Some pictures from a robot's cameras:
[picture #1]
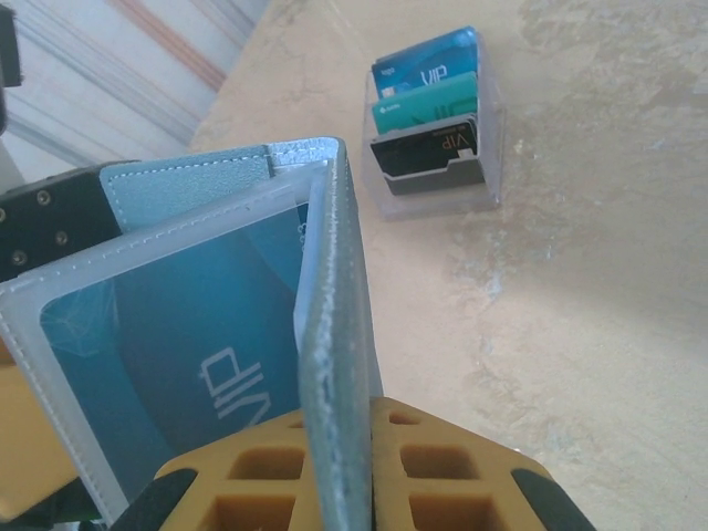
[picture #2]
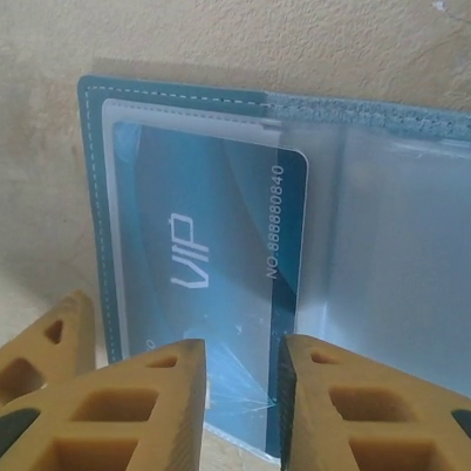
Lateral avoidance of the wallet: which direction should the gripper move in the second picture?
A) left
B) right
A
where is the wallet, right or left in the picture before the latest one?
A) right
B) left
B
